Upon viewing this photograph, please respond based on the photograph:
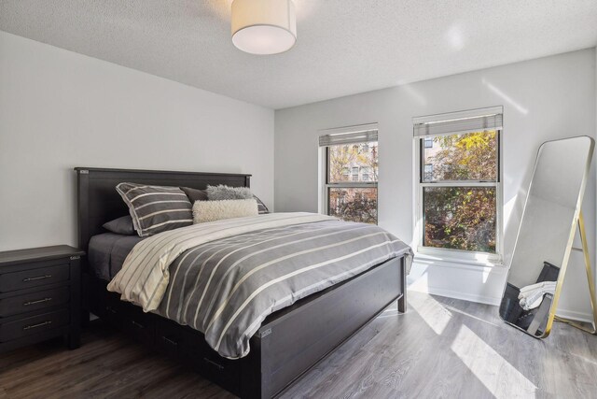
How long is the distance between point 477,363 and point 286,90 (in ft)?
10.4

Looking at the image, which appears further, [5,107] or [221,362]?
[5,107]

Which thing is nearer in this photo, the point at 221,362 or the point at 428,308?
the point at 221,362

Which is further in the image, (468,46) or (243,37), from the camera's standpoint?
(468,46)

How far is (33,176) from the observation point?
2555 millimetres

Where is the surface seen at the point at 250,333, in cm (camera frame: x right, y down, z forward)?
(-21, 57, 141)

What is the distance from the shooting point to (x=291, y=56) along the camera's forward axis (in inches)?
113

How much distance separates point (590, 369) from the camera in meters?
2.02

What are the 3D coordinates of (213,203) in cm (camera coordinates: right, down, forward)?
(-75, 3, 289)

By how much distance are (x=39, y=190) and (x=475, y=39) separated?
364 cm

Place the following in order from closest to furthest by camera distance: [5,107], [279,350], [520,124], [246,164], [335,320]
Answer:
[279,350] → [335,320] → [5,107] → [520,124] → [246,164]

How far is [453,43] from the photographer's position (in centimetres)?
264

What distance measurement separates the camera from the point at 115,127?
3035 mm

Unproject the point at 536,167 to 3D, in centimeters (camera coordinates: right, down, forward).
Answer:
(212, -28, 292)

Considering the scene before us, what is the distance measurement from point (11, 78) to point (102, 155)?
0.80 m

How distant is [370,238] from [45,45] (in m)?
3.01

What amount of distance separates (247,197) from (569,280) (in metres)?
3.01

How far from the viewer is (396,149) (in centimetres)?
372

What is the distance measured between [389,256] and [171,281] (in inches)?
66.7

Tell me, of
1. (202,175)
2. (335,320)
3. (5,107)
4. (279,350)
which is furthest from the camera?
(202,175)

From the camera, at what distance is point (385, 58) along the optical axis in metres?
2.92

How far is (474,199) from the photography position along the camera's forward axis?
11.0 ft

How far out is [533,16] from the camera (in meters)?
2.23
